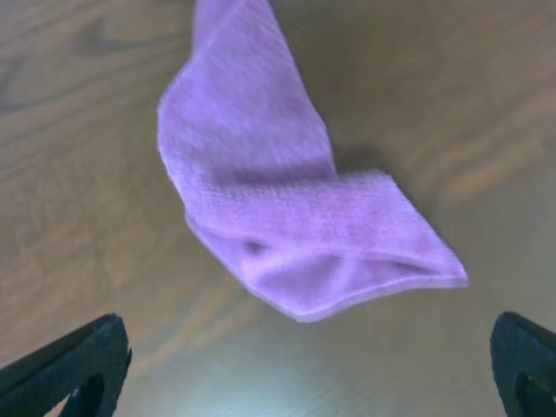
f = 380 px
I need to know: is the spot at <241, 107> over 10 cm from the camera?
Yep

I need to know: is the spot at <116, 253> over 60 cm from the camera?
Nope

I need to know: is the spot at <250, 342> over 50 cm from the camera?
Nope

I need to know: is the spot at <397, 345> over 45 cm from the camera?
Nope

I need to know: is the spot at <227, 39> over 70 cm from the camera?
Nope

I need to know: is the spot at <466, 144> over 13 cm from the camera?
Yep

